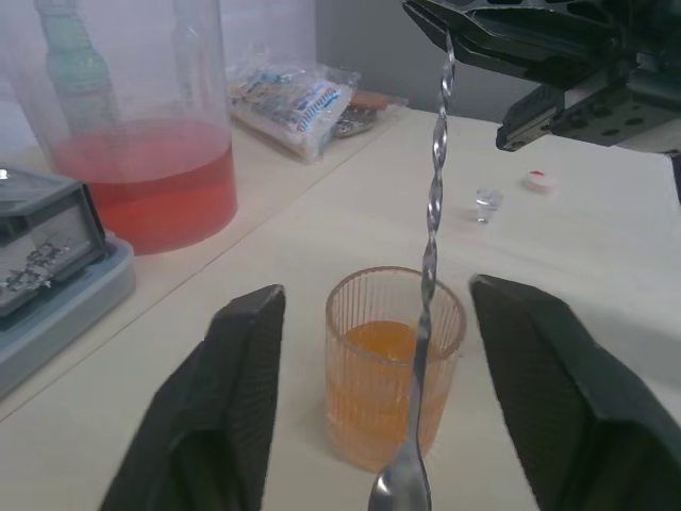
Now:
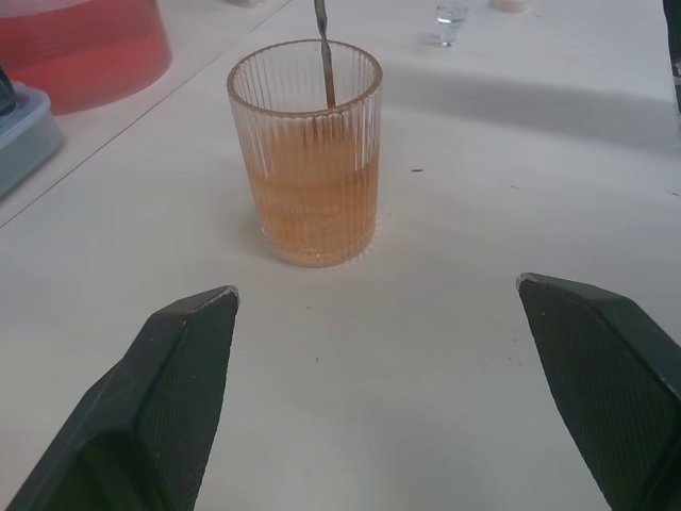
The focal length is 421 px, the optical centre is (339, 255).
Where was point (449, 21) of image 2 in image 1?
[487, 204]
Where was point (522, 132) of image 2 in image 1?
hidden
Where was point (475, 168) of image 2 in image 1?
hidden
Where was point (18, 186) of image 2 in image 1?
[91, 326]
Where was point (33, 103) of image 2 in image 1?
[121, 255]
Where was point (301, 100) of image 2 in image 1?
[366, 308]
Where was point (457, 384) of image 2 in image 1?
out of view
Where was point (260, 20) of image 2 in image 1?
[316, 178]
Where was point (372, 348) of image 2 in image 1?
out of view
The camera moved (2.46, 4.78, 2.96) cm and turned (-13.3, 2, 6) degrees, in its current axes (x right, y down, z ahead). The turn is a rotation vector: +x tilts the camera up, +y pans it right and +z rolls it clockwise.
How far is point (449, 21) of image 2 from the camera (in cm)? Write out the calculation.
Same point in image 1: (487, 204)
Lens distortion: small
Without the rotation = (487, 204) rotated by (13.3, -2, -6) degrees = (468, 86)
Shift in y = 86 - 21 = 65 px
Pixels from centre = 86 - 255 = -169 px
Depth = (focal length * move down - pixels from centre * move ahead) / shift = (421 * 4.78 - (-169) * 2.96) / 65 = (2012.38 - (-500.24)) / 65 = 2512.62 / 65 = 38.7 cm
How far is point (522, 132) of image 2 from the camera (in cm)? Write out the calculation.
Same point in image 1: hidden, so can't triangulate
Estimated depth ≈ 29.8 cm
